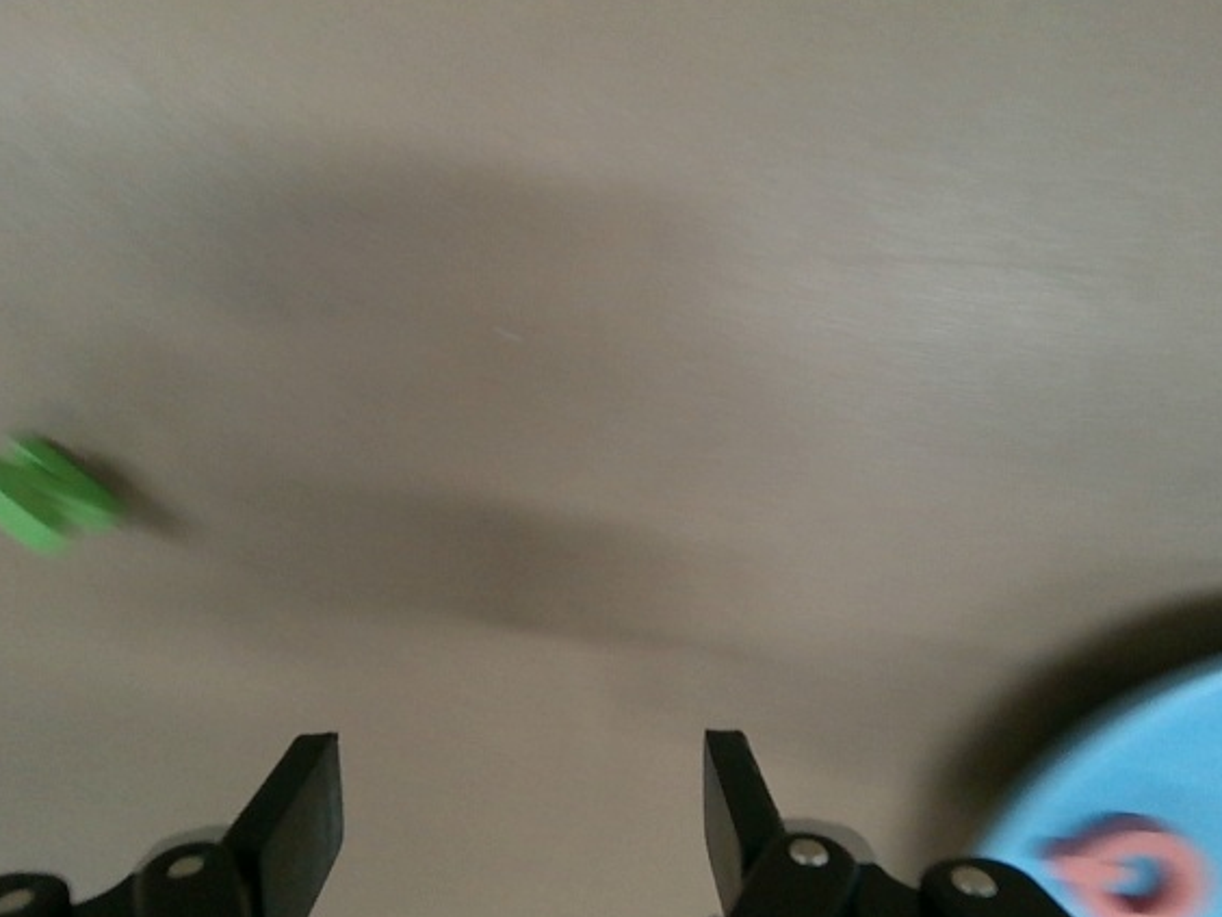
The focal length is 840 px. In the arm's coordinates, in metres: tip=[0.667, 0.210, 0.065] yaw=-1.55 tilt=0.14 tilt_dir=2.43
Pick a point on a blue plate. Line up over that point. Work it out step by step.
Blue plate: pixel (1177, 772)
Spot straight below the gripper: (555, 624)
Offset right in the picture ≈ 0.165 m
Offset up in the picture ≈ -0.035 m
Picture right, in the arm's axes = (cos(yaw), sin(yaw)) = (cos(-1.55), sin(-1.55)) = (0.021, -1.000)
Picture up, in the arm's axes = (-sin(yaw), cos(yaw)) = (1.000, 0.021)
Move = offset right * picture right + offset up * picture up = 0.165 * (0.021, -1.000) + (-0.035) * (1.000, 0.021) = (-0.032, -0.166) m
New position = tip + move = (0.667, 0.210) + (-0.032, -0.166) = (0.635, 0.044) m
Length of the move = sqrt((-0.032)^2 + (-0.166)^2) = 0.169 m
Lined up already (within 0.02 m)? 0.169 >= 0.02, so no
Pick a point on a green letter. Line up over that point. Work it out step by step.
Green letter: pixel (31, 493)
Spot straight below the gripper: (555, 624)
Offset right in the picture ≈ -0.134 m
Offset up in the picture ≈ 0.039 m
Picture right, in the arm's axes = (cos(yaw), sin(yaw)) = (cos(-1.55), sin(-1.55)) = (0.021, -1.000)
Picture up, in the arm's axes = (-sin(yaw), cos(yaw)) = (1.000, 0.021)
Move = offset right * picture right + offset up * picture up = -0.134 * (0.021, -1.000) + 0.039 * (1.000, 0.021) = (0.036, 0.135) m
New position = tip + move = (0.667, 0.210) + (0.036, 0.135) = (0.703, 0.345) m
Length of the move = sqrt(0.036^2 + 0.135^2) = 0.140 m
Lined up already (within 0.02 m)? 0.140 >= 0.02, so no
